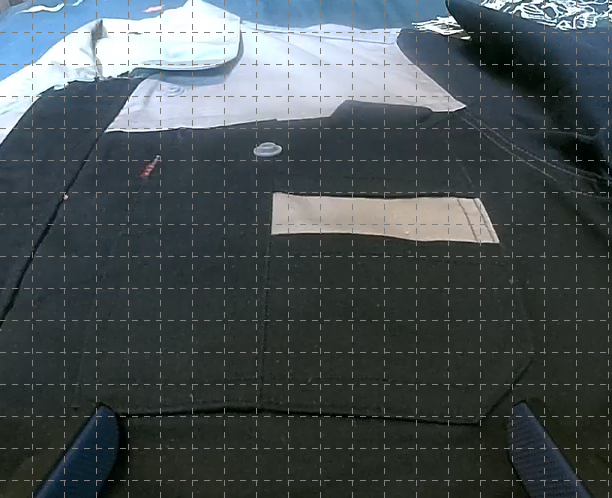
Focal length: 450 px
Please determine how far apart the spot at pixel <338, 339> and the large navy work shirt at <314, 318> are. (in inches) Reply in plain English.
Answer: About 0.4 inches.
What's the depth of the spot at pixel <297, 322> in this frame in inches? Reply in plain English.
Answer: Roughly 4.6 inches.
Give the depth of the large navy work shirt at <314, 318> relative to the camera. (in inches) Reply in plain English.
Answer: 4.6 inches or so.
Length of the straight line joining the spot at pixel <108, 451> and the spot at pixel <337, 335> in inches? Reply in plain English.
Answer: Looks like 2.5 inches.
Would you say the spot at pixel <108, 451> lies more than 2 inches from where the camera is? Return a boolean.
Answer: True
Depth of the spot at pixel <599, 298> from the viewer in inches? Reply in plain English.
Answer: Close to 4.5 inches.
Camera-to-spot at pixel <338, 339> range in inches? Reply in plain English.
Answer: It's roughly 4.4 inches from the lens.
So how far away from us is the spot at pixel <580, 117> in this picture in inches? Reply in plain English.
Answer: Maybe 6.6 inches.
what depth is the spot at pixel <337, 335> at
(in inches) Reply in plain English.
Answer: Close to 4.5 inches.
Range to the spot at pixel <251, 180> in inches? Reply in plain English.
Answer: Roughly 6.5 inches.
